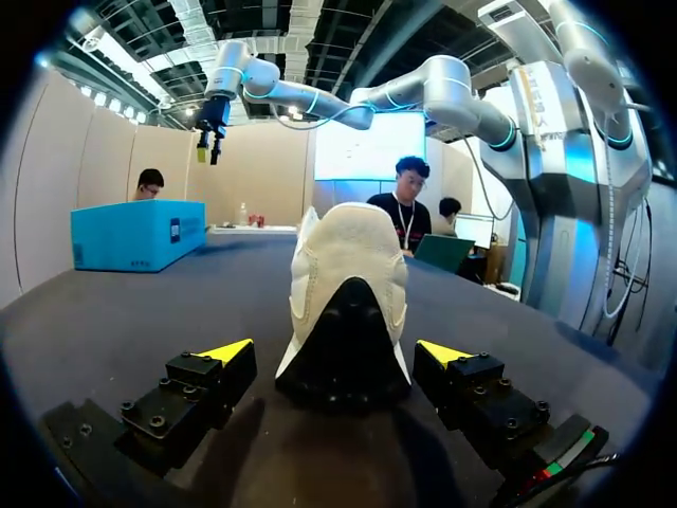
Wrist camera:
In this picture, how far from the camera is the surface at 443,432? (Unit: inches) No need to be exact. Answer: 4
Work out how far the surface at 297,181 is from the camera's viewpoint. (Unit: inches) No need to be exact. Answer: 89
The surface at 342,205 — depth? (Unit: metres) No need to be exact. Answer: 0.12
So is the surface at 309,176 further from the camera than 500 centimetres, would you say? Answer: no
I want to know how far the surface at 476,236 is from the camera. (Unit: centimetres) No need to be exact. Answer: 220
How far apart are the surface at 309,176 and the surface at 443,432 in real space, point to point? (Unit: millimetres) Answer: 2393
